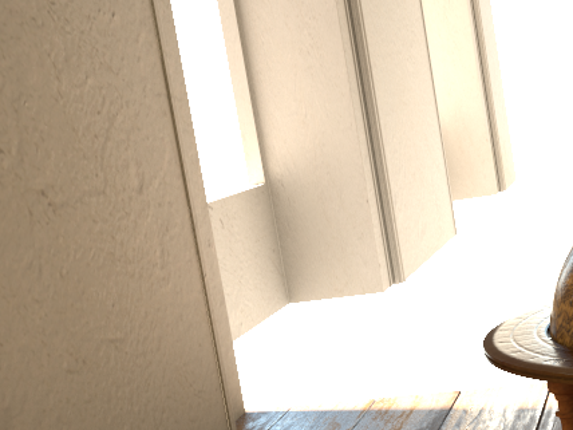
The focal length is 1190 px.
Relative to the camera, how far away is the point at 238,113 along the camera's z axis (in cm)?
1084

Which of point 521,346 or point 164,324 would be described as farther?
point 164,324

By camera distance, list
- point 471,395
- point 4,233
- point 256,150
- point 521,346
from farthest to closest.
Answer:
point 256,150, point 471,395, point 4,233, point 521,346

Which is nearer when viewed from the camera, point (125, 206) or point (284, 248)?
point (125, 206)

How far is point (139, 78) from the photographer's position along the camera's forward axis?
6.12 meters

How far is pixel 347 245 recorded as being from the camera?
10.8 metres

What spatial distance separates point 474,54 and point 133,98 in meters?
12.7

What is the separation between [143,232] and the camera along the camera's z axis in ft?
19.3

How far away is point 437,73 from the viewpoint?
18.2 metres

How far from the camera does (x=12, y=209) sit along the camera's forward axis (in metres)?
4.76

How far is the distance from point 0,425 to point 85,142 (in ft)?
4.96

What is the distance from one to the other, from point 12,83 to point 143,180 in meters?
1.21

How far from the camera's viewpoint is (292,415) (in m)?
6.82

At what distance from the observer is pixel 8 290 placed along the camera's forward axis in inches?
183

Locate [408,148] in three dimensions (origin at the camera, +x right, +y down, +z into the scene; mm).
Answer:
(1245, -676, 12184)

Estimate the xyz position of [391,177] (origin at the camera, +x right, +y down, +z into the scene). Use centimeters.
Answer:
(99, -35, 1126)

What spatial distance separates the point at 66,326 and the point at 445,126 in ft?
45.3

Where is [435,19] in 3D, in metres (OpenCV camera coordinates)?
(2.24, -2.93, 18.14)

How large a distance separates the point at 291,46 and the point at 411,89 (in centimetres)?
238

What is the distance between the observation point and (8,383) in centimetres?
454

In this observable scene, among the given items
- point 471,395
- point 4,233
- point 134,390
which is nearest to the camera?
point 4,233

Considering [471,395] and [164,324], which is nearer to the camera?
[164,324]

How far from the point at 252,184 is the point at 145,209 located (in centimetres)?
496
